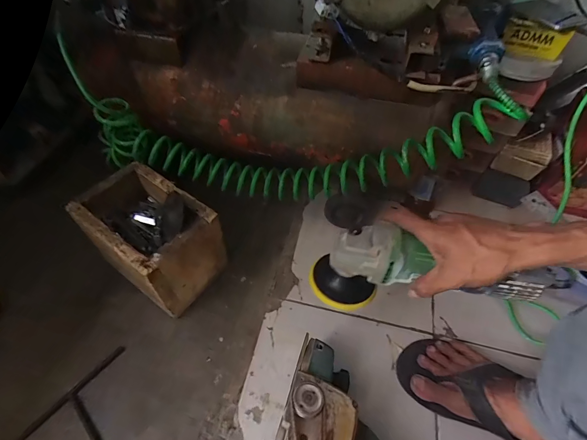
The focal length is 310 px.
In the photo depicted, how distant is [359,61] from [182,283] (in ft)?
1.406

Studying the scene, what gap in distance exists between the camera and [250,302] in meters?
0.592

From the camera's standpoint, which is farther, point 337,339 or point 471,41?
point 337,339

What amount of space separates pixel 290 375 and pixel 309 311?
110mm

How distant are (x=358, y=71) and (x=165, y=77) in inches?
12.56

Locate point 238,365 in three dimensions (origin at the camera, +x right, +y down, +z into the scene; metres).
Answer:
(-0.091, 0.238, 0.507)

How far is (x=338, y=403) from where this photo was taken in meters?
0.377

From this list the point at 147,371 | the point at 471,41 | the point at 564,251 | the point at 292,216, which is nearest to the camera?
the point at 564,251

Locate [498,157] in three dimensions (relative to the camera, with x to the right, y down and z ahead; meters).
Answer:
(0.448, -0.137, 0.676)

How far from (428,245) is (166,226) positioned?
1.218ft

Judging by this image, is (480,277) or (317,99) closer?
(480,277)

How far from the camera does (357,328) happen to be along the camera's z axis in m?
0.545

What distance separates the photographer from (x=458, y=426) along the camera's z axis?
472 mm

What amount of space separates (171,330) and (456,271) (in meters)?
0.466

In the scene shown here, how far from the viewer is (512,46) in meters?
0.547

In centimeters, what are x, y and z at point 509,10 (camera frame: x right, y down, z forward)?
(35.9, -34.7, 51.4)

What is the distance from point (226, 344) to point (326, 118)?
41.4cm

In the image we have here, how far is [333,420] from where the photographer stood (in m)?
0.363

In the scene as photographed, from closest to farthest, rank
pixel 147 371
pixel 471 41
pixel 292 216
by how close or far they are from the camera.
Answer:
pixel 471 41 < pixel 147 371 < pixel 292 216

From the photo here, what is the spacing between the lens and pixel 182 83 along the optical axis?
0.522 m

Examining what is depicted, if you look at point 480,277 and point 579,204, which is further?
point 579,204

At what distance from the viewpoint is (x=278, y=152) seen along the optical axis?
56.0 centimetres

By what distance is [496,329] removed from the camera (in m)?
0.544
